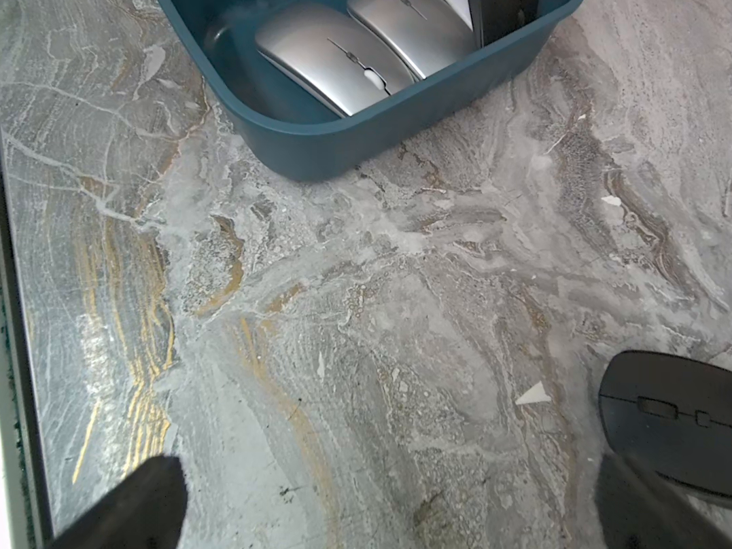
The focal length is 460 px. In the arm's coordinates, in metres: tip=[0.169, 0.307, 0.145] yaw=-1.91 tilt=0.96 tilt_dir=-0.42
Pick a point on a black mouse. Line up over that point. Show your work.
Black mouse: pixel (690, 418)
Going straight down, the gripper lands at: (362, 481)
Offset right in the image ≈ 0.153 m
Offset up in the image ≈ 0.025 m
Image right, in the arm's axes = (cos(yaw), sin(yaw)) = (cos(-1.91), sin(-1.91)) = (-0.333, -0.943)
Image up, in the arm's axes = (-sin(yaw), cos(yaw)) = (0.943, -0.333)
Move = offset right × image right + offset up × image up = 0.153 × (-0.333, -0.943) + 0.025 × (0.943, -0.333) = (-0.027, -0.153) m
New position = tip + move = (0.169, 0.307) + (-0.027, -0.153) = (0.142, 0.154) m
Length of the move = √((-0.027)² + (-0.153)²) = 0.155 m
Lined up to begin with (within 0.02 m)? 0.155 ≥ 0.02, so no
